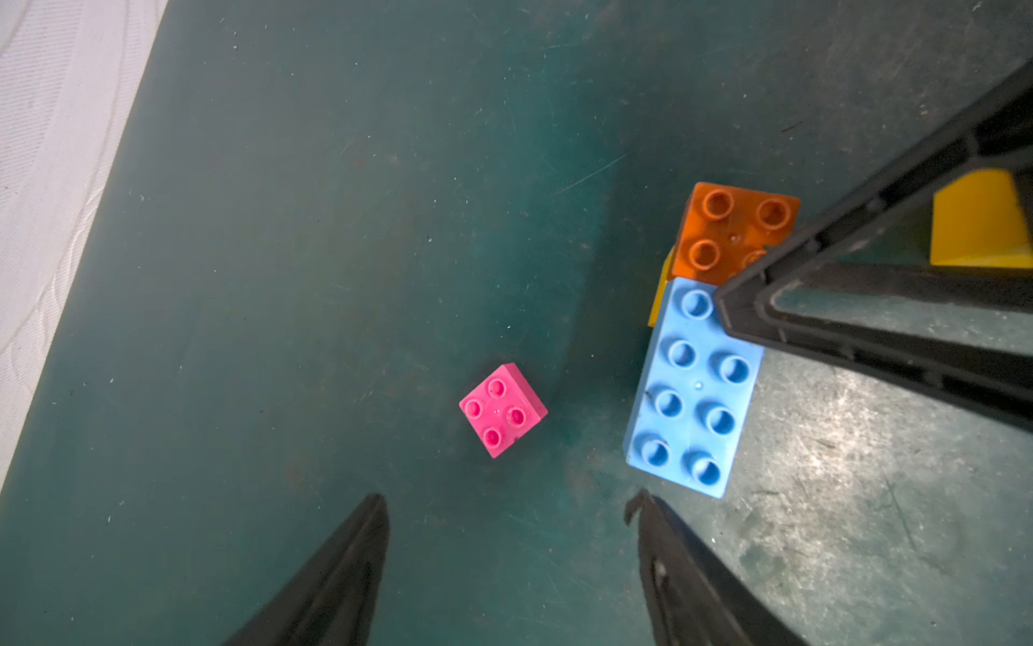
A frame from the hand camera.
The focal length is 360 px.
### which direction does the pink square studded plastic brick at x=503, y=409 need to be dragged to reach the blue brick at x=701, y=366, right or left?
Right.

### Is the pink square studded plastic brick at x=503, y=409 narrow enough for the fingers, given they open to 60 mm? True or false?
True.

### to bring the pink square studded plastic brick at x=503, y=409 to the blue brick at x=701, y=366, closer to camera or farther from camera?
Closer.

